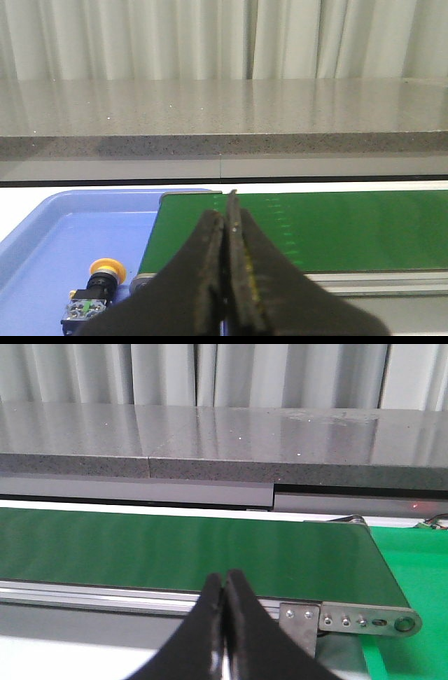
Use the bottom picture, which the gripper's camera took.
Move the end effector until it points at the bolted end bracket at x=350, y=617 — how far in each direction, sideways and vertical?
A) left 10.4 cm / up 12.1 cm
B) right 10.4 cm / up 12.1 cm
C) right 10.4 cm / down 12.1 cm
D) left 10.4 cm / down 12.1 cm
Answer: C
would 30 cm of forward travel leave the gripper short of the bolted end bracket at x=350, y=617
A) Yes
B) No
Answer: B
